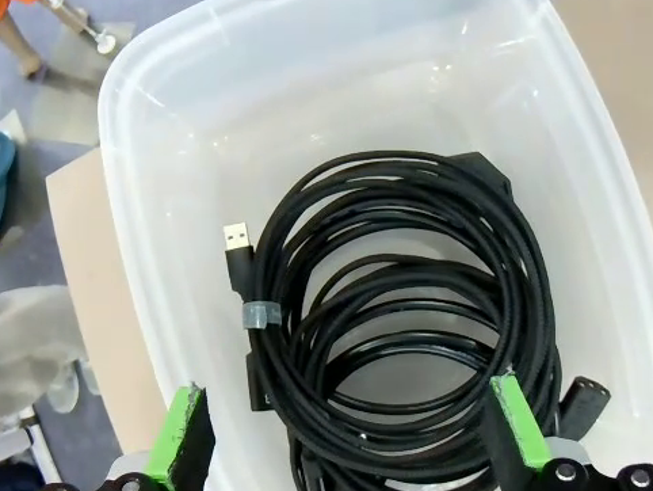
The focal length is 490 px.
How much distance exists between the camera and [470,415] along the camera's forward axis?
9.29 inches

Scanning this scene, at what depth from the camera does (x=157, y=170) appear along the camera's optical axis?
0.230 m

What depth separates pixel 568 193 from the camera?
0.701 ft

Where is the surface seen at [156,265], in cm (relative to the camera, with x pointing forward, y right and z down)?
(19.8, -7.1, 0.8)

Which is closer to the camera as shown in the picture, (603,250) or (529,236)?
(603,250)

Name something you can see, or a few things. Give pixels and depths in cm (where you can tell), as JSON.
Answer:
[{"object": "cables", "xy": [404, 345]}, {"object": "bin", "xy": [134, 87], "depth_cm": 21.0}, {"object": "silver-tipped USB plug", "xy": [237, 239]}]

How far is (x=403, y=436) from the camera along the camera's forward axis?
0.778 ft

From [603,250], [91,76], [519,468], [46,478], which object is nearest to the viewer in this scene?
[519,468]

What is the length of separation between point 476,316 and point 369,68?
16.0 centimetres

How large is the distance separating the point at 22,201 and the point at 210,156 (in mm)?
1325

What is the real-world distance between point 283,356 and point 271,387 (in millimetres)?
17

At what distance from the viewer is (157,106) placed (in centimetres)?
23.1

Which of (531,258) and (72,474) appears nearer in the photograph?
(531,258)

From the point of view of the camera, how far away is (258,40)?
0.747 feet

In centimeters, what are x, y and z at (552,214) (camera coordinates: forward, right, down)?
(23.5, 11.6, -1.7)

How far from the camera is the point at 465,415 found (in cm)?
23.9

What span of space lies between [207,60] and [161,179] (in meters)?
0.063

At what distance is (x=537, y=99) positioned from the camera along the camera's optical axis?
0.213 meters
